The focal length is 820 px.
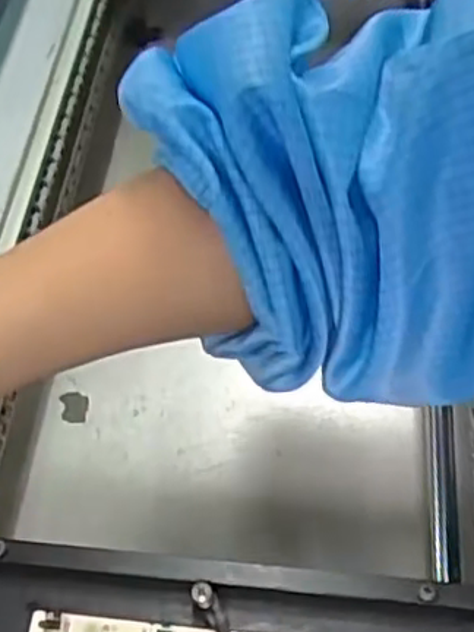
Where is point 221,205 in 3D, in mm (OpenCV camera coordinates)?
(-5, -37, 282)

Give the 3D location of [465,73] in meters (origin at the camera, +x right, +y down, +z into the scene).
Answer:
(0.069, -0.073, 0.255)

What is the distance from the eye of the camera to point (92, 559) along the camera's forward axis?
32.4cm

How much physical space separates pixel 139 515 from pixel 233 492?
0.06 metres

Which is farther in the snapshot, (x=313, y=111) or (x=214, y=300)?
(x=214, y=300)

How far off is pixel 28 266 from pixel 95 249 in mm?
28

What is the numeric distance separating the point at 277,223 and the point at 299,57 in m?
0.06

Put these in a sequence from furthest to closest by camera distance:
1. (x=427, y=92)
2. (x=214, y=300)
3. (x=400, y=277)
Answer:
(x=214, y=300)
(x=400, y=277)
(x=427, y=92)

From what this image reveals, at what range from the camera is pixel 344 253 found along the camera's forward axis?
11.51 inches

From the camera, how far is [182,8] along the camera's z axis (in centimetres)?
59.0

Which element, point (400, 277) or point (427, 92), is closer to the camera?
point (427, 92)

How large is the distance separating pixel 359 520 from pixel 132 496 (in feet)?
0.43

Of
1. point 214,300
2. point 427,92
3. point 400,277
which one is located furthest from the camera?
point 214,300

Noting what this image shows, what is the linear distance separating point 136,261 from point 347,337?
0.09 metres

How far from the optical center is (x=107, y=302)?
0.32m

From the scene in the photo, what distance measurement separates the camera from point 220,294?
1.081 feet

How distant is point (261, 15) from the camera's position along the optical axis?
0.944 feet

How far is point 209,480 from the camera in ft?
1.56

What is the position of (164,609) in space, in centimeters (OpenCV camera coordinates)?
(-2.9, 11.7, 32.2)

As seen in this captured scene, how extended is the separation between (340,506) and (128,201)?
0.745ft

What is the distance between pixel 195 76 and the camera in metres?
0.29

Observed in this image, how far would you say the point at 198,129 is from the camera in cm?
28.6

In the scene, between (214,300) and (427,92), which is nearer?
(427,92)
